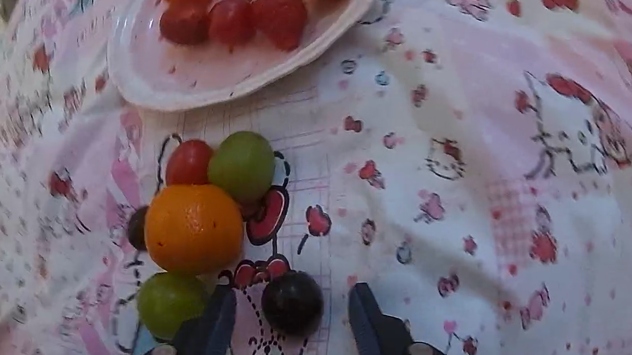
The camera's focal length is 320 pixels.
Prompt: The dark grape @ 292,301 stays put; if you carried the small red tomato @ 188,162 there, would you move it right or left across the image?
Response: right

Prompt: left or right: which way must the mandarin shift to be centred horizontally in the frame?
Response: right

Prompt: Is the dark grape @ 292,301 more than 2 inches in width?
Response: no

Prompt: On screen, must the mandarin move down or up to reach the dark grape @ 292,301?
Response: down

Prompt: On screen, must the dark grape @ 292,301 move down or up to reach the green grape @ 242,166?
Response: up

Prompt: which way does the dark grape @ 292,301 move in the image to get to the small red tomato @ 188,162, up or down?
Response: up

